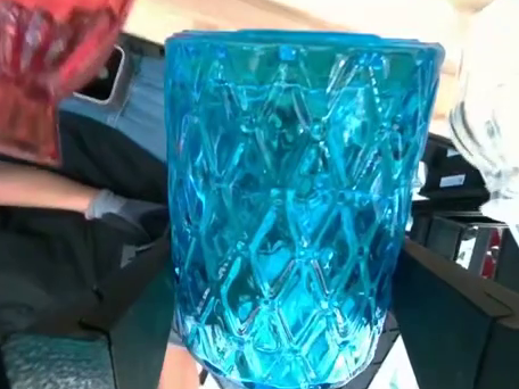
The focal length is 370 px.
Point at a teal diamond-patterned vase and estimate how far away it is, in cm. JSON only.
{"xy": [298, 106], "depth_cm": 6.8}
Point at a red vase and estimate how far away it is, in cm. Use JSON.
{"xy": [40, 31], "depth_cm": 10.6}
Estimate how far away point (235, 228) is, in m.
0.08
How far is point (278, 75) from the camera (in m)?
0.07
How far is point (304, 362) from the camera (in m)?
0.09
